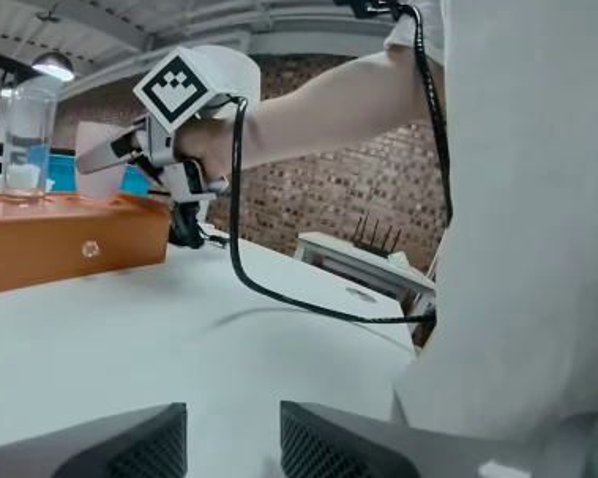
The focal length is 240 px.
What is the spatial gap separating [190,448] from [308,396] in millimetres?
98

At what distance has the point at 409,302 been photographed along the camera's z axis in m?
1.746

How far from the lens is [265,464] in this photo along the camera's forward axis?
8.9 centimetres

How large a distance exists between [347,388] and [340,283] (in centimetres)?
36.1

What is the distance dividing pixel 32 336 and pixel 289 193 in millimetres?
2257

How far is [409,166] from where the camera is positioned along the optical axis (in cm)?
201.2

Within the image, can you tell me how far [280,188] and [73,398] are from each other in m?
2.313

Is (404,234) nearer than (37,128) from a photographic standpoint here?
No

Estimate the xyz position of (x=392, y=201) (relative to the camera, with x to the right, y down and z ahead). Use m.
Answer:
(0.778, -0.325, 2.058)

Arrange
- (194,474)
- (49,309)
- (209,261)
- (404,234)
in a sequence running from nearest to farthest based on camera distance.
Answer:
(194,474) → (49,309) → (209,261) → (404,234)

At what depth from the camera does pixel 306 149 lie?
11.03 inches

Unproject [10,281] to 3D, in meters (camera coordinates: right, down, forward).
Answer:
(-0.255, 0.024, 0.113)

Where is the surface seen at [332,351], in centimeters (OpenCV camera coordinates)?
(3.9, 11.5, 23.6)

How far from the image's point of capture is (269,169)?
7.665 ft

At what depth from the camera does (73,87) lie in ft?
10.068

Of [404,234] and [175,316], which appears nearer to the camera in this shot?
[175,316]

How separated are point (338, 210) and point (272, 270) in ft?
5.904

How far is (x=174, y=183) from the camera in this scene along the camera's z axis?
26.2 cm

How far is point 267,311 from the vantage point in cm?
27.4

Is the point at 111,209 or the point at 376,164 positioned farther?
the point at 376,164

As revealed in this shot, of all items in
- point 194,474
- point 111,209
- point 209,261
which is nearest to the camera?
point 194,474

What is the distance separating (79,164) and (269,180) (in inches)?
85.33

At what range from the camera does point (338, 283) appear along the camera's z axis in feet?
1.753
